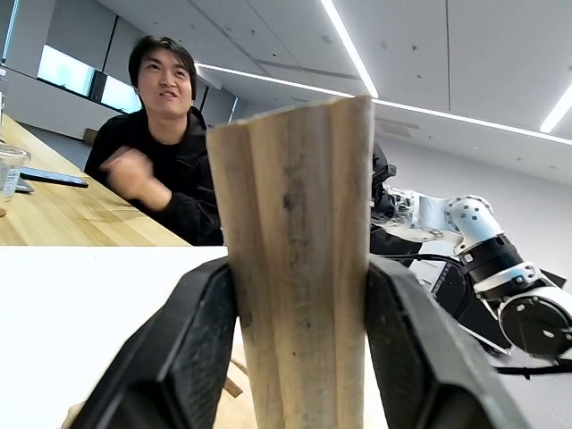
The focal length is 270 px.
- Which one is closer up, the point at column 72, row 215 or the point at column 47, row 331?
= point at column 47, row 331
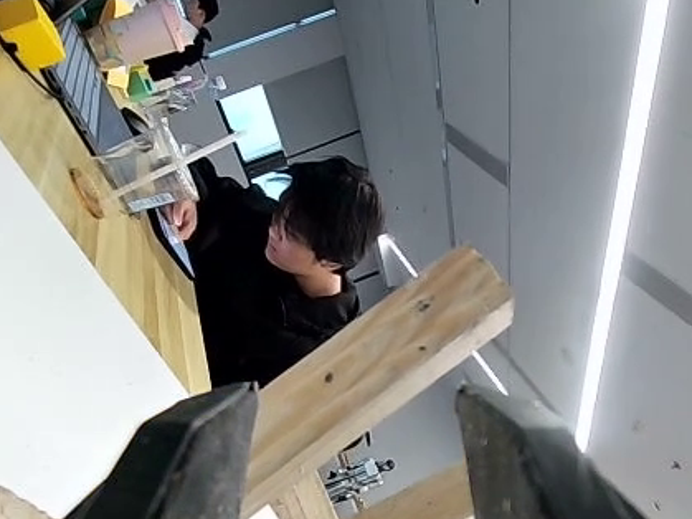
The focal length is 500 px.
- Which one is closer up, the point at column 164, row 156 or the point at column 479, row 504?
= point at column 479, row 504
